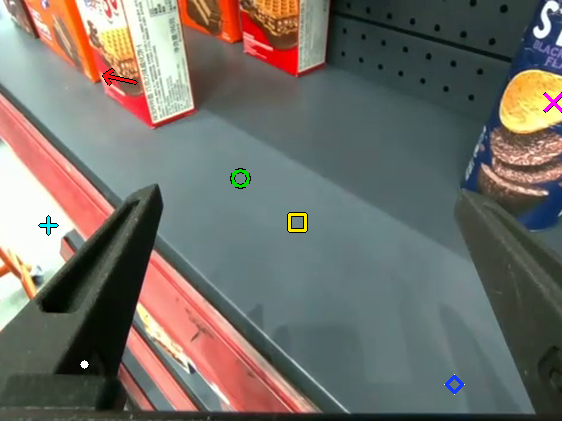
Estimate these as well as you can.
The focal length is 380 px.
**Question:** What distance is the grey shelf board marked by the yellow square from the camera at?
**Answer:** 10.6 in

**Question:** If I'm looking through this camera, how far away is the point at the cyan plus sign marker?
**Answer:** 58.2 in

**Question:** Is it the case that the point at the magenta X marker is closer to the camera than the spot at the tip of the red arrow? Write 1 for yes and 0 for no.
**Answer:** 1

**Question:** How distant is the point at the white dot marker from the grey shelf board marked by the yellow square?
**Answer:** 8.0 in

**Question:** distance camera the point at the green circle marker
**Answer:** 12.0 in

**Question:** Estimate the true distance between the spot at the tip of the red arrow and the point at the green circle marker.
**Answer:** 7.7 in

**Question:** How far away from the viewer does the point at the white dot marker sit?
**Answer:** 3.0 in

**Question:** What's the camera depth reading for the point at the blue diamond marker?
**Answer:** 7.5 in

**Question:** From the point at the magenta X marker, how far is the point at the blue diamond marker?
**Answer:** 6.6 in

